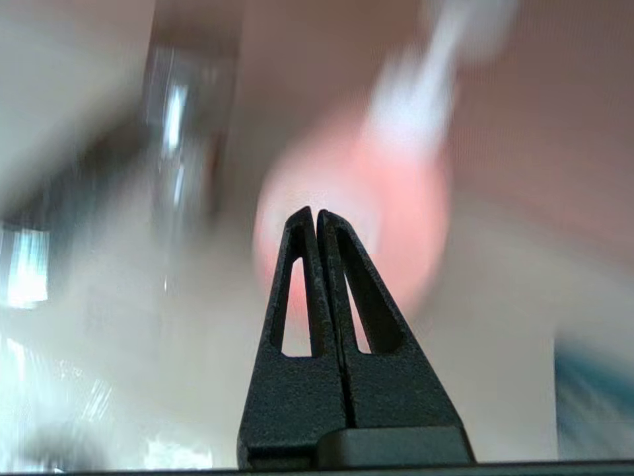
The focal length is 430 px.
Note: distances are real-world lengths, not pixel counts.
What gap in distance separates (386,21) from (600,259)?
0.201 m

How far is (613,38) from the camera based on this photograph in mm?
264

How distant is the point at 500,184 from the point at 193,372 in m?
0.231

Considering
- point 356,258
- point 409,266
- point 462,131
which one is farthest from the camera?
point 462,131

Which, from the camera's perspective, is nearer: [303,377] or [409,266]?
[303,377]

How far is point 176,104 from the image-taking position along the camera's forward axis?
21.7 centimetres

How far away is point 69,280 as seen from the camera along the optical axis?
285mm

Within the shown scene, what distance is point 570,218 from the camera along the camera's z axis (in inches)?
10.76

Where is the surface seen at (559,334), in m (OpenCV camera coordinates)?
(0.169, 0.067, 0.307)

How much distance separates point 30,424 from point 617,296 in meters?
0.419

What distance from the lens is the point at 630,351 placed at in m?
0.299

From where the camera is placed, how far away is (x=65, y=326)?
0.960 feet

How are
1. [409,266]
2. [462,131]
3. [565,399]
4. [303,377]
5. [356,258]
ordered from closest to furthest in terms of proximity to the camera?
[303,377], [356,258], [409,266], [462,131], [565,399]

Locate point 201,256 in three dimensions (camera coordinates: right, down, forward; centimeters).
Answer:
(-8.2, 1.3, 29.6)

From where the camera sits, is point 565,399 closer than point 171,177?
No

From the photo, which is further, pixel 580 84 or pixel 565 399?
pixel 565 399

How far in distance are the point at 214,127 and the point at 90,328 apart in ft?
0.558

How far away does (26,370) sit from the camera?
1.045 ft

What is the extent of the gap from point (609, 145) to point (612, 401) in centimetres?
19.4

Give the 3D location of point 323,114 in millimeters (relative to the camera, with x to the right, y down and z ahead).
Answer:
(4, -82, 284)

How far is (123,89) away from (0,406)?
26.1 centimetres

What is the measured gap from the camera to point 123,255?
0.294 meters

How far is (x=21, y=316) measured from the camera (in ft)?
1.001
